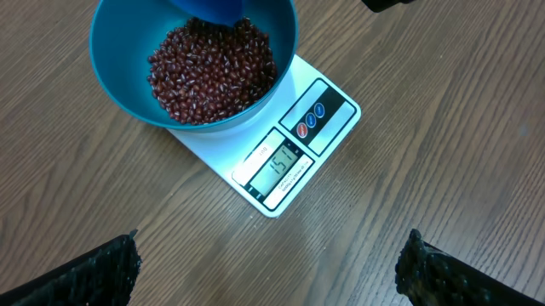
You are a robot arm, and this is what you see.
proximity winner the surface at (318, 47) vs the surface at (259, 289):
surface at (259, 289)
3D distance between the surface at (187, 155) and the white scale at (328, 106) (m):
0.160
the surface at (470, 158) → the surface at (102, 146) length (m):
0.403
sensor-to-surface at (187, 155) distance (m):
0.301
